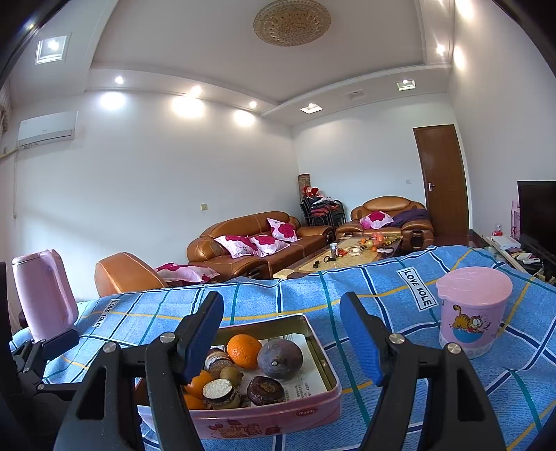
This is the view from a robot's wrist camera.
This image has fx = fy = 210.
Guess how far the spot at pixel 167,246 is from the lens. Reply in plain English.
Answer: The photo places the spot at pixel 167,246 at a depth of 2.29 metres.
Compare the spot at pixel 340,412 with the spot at pixel 377,220: which one is closer to the camera? Reply in plain English.
Answer: Between the spot at pixel 340,412 and the spot at pixel 377,220, the one that comes first in depth is the spot at pixel 340,412.
If I'm looking through this camera, how far away is the spot at pixel 258,63? Reply in plain English.
Answer: The estimated depth of the spot at pixel 258,63 from the camera is 2.16 metres.
depth of the spot at pixel 454,193
Reply in plain English.
Answer: Along the camera's viewing axis, the spot at pixel 454,193 is 2.86 metres out.
